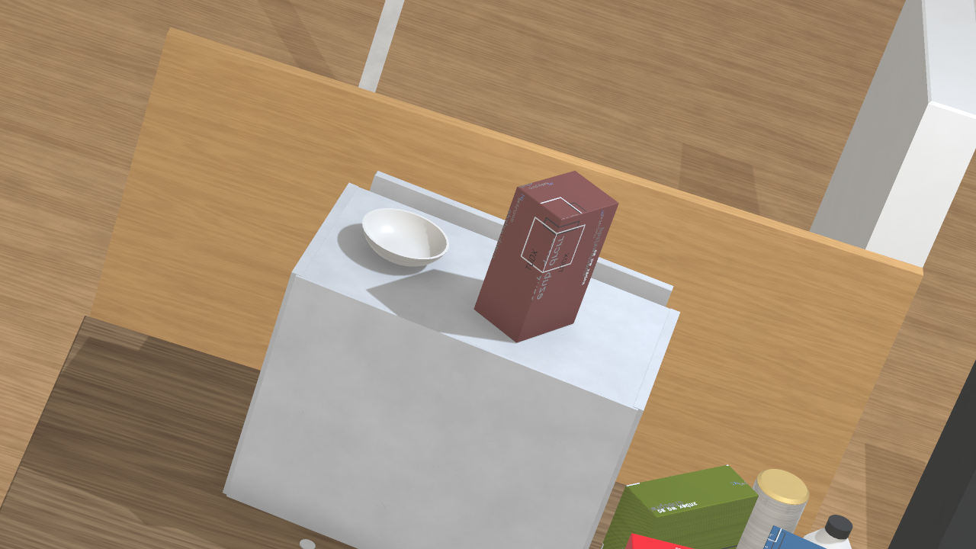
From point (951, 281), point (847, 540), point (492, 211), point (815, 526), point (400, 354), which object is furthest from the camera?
point (951, 281)

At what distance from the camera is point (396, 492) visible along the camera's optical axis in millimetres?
3275

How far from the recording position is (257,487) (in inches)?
130.54

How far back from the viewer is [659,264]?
12.043ft

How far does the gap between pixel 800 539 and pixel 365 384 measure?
1.670 feet

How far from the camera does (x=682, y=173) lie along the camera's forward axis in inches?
229.39

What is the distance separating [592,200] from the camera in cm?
317.0

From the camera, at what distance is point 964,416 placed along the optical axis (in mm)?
4520

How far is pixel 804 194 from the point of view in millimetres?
5906

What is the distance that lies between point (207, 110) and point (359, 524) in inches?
24.38

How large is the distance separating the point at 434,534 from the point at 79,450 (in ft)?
1.36

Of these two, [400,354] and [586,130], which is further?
[586,130]

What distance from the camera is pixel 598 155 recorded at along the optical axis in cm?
578.3

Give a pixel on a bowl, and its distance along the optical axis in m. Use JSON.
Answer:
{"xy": [404, 237], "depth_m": 3.305}

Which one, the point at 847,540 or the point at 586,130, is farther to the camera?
the point at 586,130

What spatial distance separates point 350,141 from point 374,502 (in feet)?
1.79

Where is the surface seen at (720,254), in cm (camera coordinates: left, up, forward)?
(-29.1, 2.5, 365.5)

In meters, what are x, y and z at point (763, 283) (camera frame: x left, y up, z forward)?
(-0.347, -0.011, 3.669)
